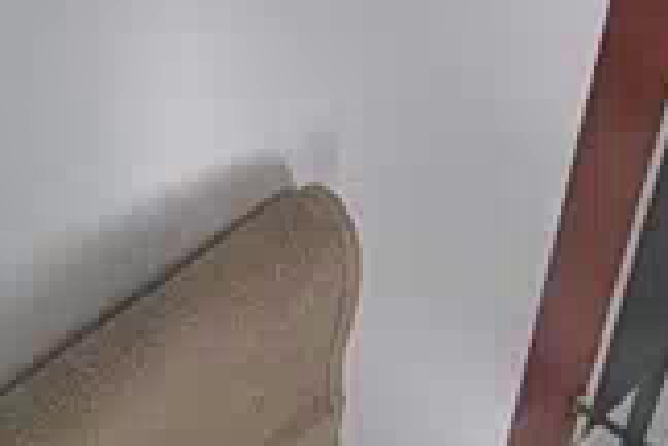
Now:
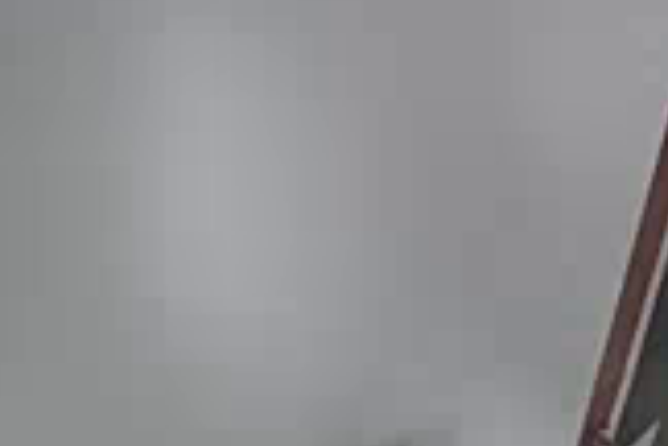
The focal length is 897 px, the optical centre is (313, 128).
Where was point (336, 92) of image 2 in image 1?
[202, 22]
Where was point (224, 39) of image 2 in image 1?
out of view
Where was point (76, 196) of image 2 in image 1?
out of view
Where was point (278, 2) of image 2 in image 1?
out of view
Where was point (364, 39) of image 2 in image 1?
out of view
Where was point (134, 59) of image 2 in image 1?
out of view
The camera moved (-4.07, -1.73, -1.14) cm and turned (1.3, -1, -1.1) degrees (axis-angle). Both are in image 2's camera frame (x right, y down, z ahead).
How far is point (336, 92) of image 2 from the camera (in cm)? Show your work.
Match in image 1: (202, 22)
Lens distortion: small
Without the rotation = (202, 22) rotated by (-1.3, 1, 1.1) degrees = (220, 41)
Parallax in x = 220 - 336 = -116 px
Pixels from centre = 220 - 313 = -93 px
Depth = (focal length * move right - pixels from centre * move ahead) / parallax = (897 * (-4.07) - (-93) * (-1.14)) / (-116) = (-3650.79 - 106.02) / (-116) = -3756.81 / (-116) = 32.4 cm
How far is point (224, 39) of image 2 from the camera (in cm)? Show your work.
Match in image 1: out of view, so can't triangulate
Depth ≈ 27.6 cm
